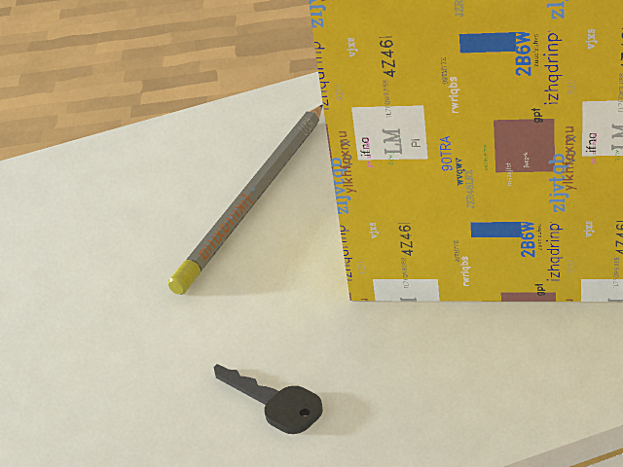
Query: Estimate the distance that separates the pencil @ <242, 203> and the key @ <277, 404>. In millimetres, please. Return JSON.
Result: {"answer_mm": 125}
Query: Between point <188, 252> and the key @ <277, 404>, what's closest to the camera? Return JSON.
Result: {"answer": "key @ <277, 404>"}
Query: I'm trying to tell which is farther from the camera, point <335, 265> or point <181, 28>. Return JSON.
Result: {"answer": "point <181, 28>"}
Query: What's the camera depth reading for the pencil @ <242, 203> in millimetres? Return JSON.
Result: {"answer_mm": 581}
